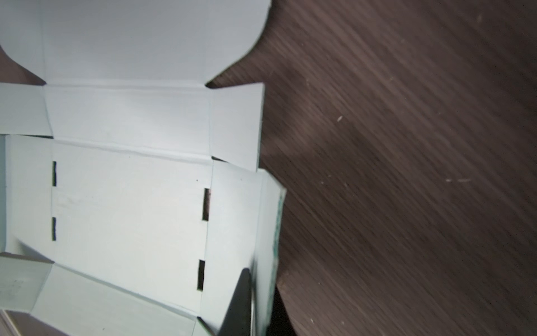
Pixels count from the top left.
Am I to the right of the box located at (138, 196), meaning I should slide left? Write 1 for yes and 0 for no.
1
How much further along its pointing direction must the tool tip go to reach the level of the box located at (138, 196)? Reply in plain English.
The forward distance from the fingertips along the gripper's axis to the box located at (138, 196) is 0.044m.
